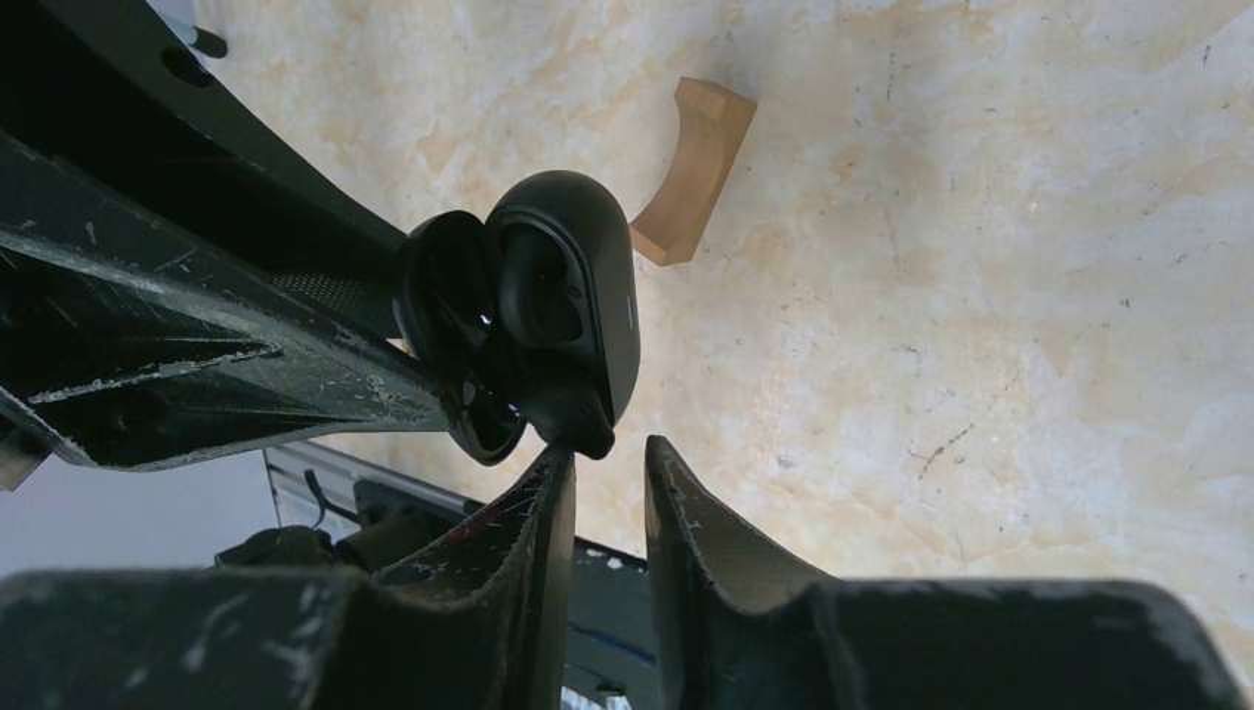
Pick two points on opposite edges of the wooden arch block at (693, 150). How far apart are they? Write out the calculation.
True span ~ 7.7 cm
Edge pixels: (647, 259), (721, 87)
Span in the image = sqrt((721 - 647)**2 + (259 - 87)**2) = 187 px
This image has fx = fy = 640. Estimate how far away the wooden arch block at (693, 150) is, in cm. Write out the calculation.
Distance = focal length * true span / span in the image = 640 * 7.7 / 187 = 26.4 cm
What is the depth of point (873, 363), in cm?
26.0
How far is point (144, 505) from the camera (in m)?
0.619
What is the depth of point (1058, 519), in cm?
23.0
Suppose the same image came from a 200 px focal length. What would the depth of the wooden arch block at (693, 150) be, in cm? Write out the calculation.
Distance = focal length * true span / span in the image = 200 * 7.7 / 187 = 8.2 cm
